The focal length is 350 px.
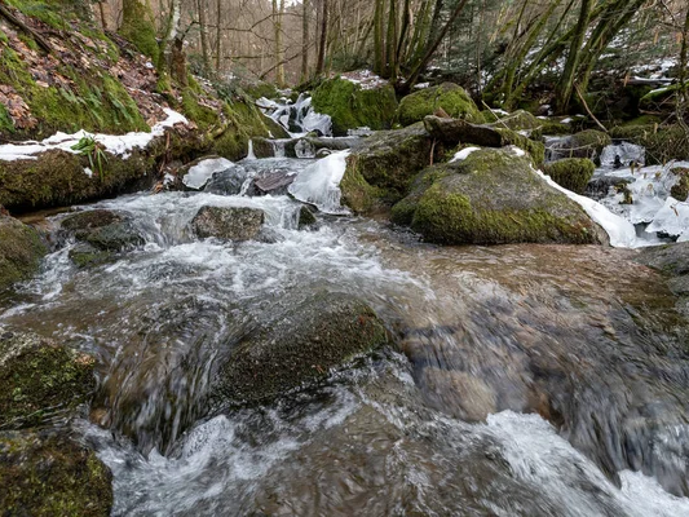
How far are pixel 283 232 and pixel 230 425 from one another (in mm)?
3208

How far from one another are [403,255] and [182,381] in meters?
2.81

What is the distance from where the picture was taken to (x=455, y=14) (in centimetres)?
1004

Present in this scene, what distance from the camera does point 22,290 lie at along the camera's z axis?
10.4 feet

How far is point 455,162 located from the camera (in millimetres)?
5518

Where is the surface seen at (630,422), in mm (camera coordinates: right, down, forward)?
(1776, 1022, 2289)

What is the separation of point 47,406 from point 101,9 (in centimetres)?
1165

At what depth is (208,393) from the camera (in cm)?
232

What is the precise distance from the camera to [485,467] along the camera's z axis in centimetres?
197

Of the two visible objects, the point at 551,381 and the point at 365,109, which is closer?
the point at 551,381

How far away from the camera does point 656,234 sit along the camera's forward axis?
525cm

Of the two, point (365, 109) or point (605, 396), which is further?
point (365, 109)

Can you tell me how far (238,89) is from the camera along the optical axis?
10.1 meters

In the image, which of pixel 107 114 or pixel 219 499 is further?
pixel 107 114

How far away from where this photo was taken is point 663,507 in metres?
1.96

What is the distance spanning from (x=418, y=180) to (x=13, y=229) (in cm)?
525

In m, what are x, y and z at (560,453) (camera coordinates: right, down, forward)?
(1.29, 1.17, 2.19)

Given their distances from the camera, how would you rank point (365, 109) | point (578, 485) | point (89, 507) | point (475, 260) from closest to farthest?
point (89, 507), point (578, 485), point (475, 260), point (365, 109)

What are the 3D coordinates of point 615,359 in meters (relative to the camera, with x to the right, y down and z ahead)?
(1.99, 0.75, 2.70)

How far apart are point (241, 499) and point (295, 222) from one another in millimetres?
3921

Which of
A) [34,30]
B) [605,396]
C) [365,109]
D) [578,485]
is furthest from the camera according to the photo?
[365,109]

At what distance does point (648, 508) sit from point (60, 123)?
6951mm

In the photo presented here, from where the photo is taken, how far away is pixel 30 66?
15.7 ft
